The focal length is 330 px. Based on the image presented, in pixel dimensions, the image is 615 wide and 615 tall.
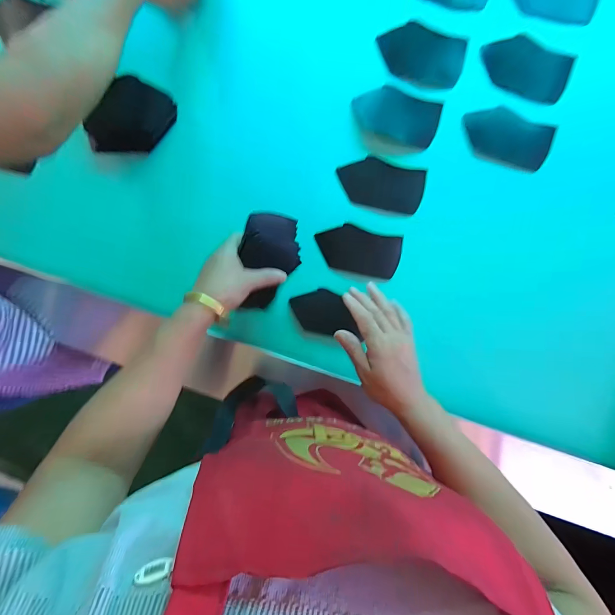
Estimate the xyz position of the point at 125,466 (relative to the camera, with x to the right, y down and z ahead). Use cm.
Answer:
(-17.8, 15.6, 32.3)

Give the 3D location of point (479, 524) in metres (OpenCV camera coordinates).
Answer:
(0.108, 0.136, 0.207)

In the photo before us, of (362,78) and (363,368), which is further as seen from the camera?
(362,78)

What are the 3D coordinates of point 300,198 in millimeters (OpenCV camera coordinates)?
(-11, -174, 526)

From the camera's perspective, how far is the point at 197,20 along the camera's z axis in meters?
0.51

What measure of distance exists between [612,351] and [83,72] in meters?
0.81

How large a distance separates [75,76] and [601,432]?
2.826ft

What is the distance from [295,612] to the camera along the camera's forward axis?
15.0 centimetres

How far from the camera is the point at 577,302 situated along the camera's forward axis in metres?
0.57

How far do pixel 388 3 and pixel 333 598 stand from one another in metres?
0.69

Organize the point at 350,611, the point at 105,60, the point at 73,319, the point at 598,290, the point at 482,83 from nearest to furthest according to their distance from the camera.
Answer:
the point at 350,611 < the point at 105,60 < the point at 482,83 < the point at 598,290 < the point at 73,319

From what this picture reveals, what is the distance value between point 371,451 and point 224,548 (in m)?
0.15

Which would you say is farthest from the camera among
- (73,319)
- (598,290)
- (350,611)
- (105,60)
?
(73,319)

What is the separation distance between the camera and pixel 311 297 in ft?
1.70

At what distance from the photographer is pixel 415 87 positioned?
0.49 m

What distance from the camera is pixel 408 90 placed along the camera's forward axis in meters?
0.49

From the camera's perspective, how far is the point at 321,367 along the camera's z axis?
512 mm

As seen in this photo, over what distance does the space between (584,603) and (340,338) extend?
30.9 centimetres

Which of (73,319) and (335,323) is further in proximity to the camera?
(73,319)

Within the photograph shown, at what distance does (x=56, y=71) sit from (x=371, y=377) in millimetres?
447

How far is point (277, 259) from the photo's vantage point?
1.423ft

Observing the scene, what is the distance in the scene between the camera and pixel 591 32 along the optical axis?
467mm

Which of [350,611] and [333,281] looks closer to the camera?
[350,611]
